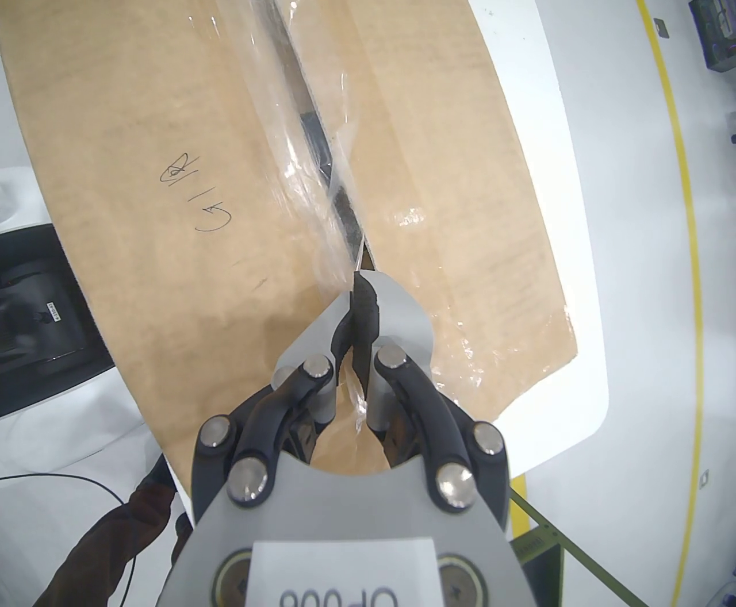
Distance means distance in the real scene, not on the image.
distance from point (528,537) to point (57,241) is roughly 125.8 centimetres
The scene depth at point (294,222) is 13.4 centimetres.
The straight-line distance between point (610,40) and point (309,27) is 198.5 centimetres.
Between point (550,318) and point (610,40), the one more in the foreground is point (550,318).
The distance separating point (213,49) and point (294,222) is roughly 8.9 centimetres.
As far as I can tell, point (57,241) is 51.6 centimetres from the camera.
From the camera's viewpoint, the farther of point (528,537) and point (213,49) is point (528,537).
